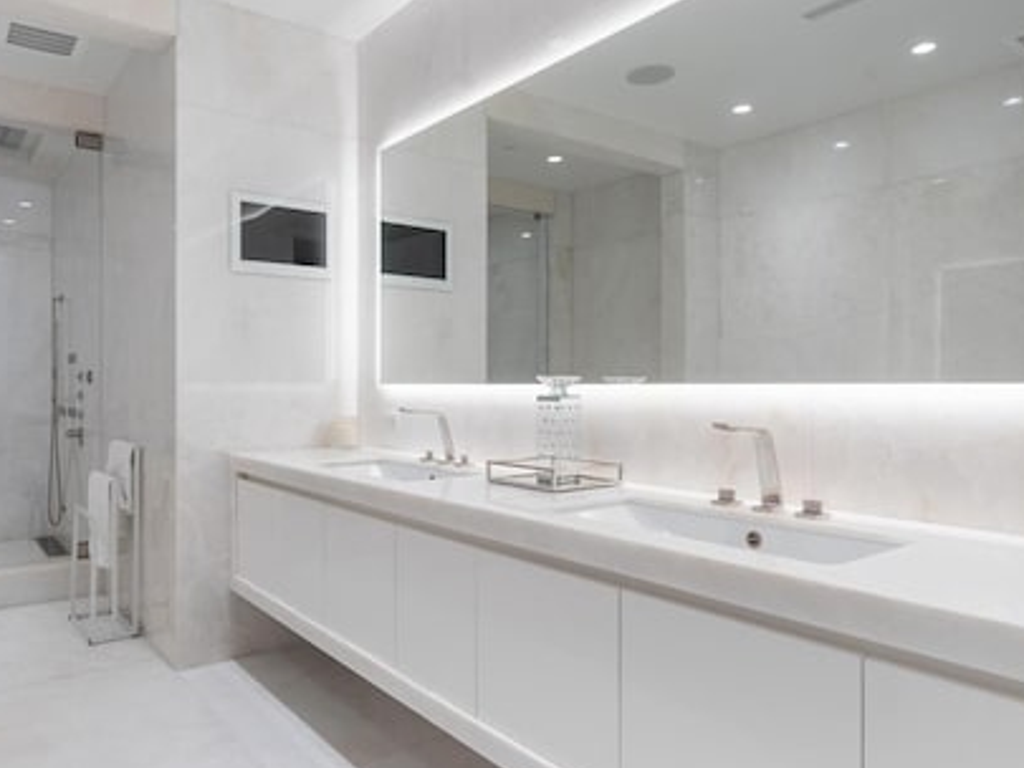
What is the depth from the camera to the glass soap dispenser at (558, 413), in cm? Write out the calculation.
Edges: (558, 375), (558, 459)
Physical size across the view ~ 25.4 cm
Size in pixels = 459 - 375 = 84 px
Focal length ~ 750 px
Distance = focal length * physical size / size in pixels = 750 * 25.4 / 84 = 226.8 cm
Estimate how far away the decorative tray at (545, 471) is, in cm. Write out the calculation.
Edges: (485, 474), (622, 474)
Physical size across the view ~ 37.9 cm
Size in pixels = 622 - 485 = 137 px
Distance = focal length * physical size / size in pixels = 750 * 37.9 / 137 = 207.5 cm
